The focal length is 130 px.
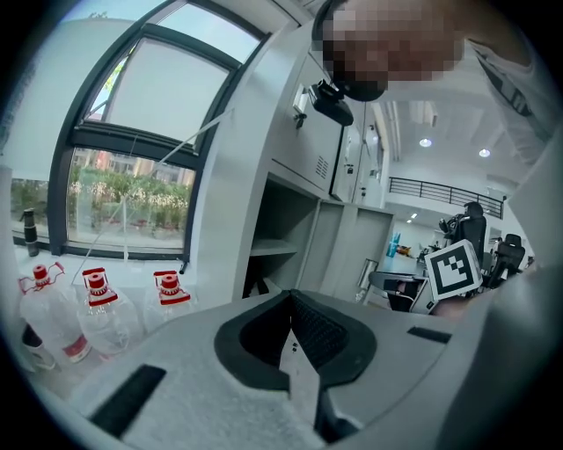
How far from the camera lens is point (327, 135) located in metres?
0.404

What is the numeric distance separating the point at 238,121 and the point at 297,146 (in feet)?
0.914

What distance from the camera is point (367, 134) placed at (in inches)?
25.69

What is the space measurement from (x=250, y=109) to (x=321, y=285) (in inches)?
25.42

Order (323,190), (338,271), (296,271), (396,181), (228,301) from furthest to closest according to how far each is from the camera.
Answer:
(396,181), (296,271), (323,190), (338,271), (228,301)

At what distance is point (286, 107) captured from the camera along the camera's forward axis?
0.265 m

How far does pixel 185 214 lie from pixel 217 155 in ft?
1.610

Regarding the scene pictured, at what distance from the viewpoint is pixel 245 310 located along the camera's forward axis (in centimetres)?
7.4

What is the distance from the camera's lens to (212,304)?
0.383 meters

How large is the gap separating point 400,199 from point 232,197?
21.900ft

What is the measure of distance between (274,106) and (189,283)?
32.84 inches

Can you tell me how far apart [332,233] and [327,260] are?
0.308ft

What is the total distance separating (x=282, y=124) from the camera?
10.76 inches

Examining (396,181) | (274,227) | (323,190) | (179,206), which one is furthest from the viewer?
(396,181)

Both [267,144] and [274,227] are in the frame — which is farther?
[274,227]

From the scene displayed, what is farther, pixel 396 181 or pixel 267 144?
pixel 396 181

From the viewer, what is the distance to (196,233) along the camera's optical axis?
2.196 feet

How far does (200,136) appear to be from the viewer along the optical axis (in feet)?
2.152

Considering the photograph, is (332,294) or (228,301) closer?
(228,301)

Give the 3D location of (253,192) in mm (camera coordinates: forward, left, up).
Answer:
(273, 63, 70)

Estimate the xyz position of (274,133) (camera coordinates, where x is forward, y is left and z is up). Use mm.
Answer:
(267, 20, 210)

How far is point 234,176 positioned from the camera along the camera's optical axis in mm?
344

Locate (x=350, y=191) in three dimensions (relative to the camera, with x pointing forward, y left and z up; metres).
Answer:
(0.623, -0.340, 0.173)
